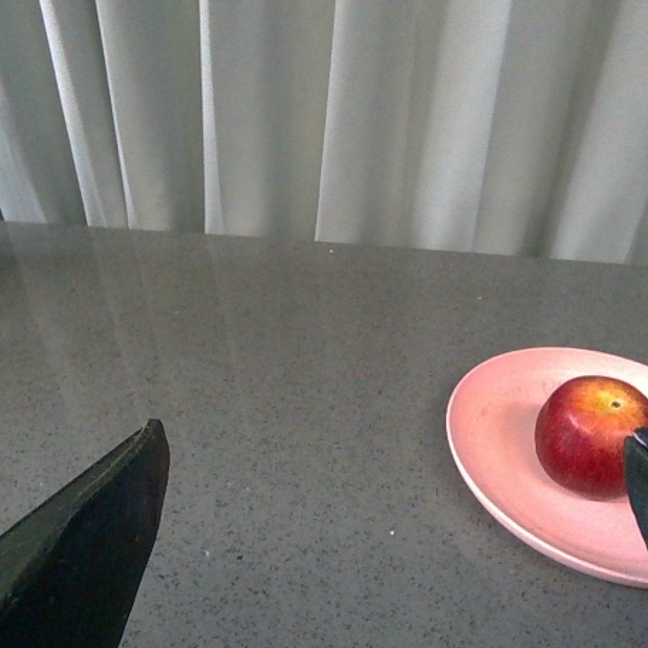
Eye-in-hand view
Prompt: Relative to the gripper in the camera image, which side does the apple near (587, 417) leave unoccupied, right or left?
Response: left

Prompt: To set a cup down as far from the apple near (587, 417) as possible, which side of the image should it go on, left or right?
Response: left

